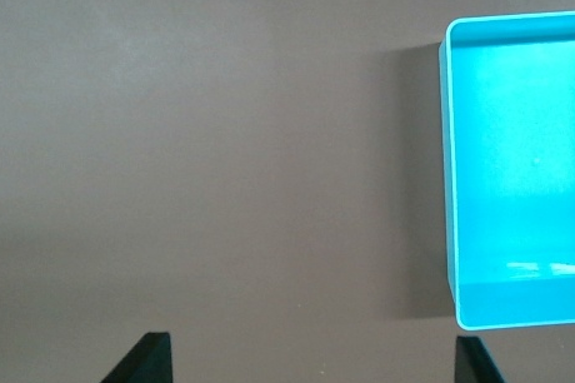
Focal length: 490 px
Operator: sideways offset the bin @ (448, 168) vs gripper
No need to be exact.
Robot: 12 cm to the right
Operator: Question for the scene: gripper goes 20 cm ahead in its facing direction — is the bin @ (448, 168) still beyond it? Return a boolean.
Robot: true
